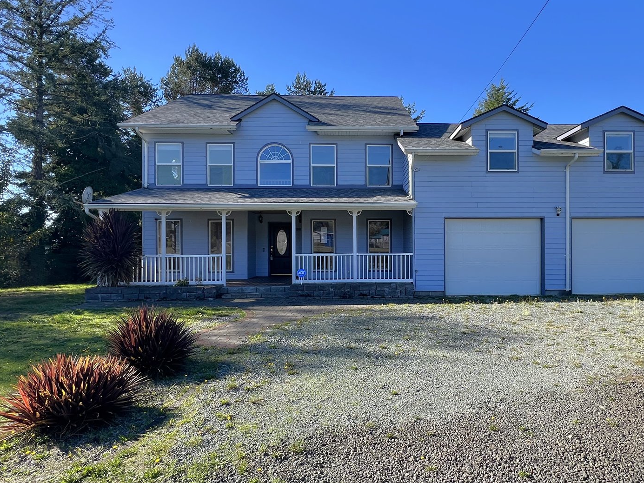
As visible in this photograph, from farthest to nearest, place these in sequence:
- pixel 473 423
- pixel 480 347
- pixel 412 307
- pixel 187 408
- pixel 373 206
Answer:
pixel 373 206, pixel 412 307, pixel 480 347, pixel 187 408, pixel 473 423

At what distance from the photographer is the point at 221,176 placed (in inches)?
577

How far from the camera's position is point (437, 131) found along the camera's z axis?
15.2 metres

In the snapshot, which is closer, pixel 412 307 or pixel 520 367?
pixel 520 367

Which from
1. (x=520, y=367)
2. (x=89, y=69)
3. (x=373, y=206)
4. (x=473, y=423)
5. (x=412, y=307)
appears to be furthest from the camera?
(x=89, y=69)

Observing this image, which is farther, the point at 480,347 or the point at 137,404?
the point at 480,347

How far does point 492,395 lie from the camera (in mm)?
4257

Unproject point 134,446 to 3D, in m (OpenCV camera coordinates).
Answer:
(-1.61, 1.79, 3.63)

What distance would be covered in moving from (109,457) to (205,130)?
41.0ft

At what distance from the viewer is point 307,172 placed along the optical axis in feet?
47.3

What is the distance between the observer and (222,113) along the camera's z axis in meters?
15.1

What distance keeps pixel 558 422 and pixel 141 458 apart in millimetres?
3732

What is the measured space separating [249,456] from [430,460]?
58.0 inches

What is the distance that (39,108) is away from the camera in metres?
22.4

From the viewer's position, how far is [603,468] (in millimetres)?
2800

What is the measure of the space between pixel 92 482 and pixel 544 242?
1262 cm

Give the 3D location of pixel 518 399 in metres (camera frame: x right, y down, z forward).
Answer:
(2.18, 1.75, 4.11)

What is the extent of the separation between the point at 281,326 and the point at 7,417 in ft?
15.5

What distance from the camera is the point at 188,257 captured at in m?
13.1

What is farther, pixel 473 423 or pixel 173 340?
pixel 173 340

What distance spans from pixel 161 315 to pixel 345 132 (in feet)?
33.4

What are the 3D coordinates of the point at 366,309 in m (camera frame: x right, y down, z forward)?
(1.19, 1.74, 9.94)

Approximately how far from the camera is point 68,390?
4.04m
